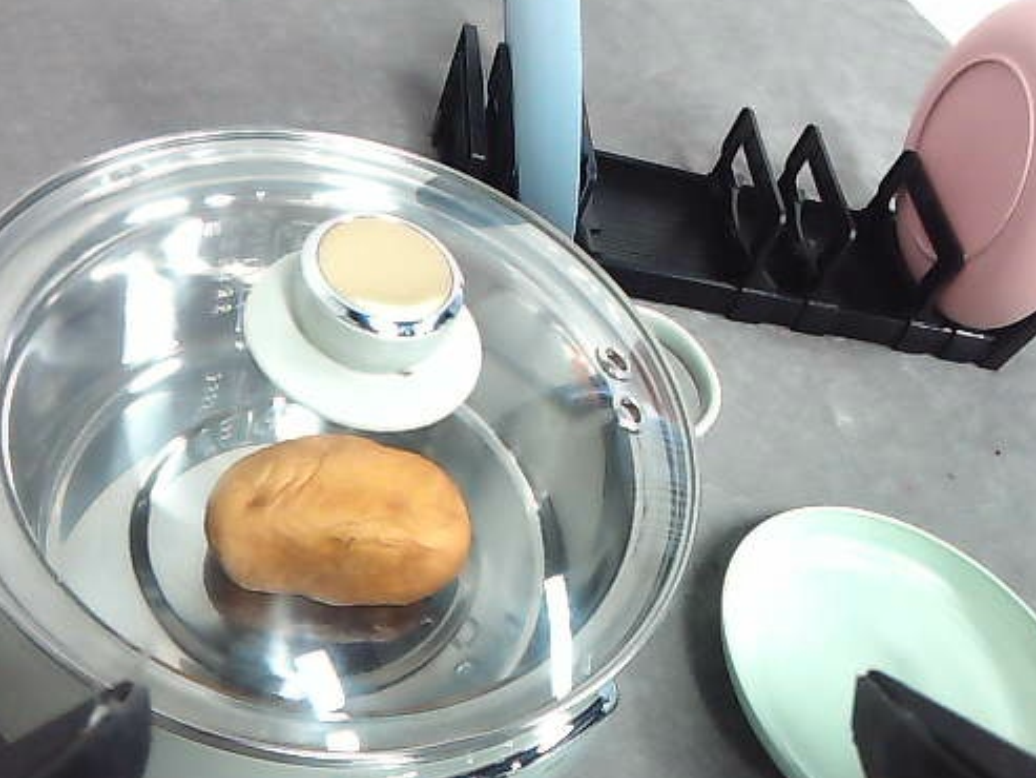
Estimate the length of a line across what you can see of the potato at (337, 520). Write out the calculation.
Real size: about 9.2 cm
Opposite edges: (206, 520), (469, 520)
Size in pixels = 469 - 206 = 263 px
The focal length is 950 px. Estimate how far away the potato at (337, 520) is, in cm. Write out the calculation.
Distance = focal length * real size / size in pixels = 950 * 9.2 / 263 = 33.2 cm
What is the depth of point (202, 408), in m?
0.393
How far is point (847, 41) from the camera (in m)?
0.902
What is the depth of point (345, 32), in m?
0.663
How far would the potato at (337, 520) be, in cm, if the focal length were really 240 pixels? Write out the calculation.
Distance = focal length * real size / size in pixels = 240 * 9.2 / 263 = 8.4 cm
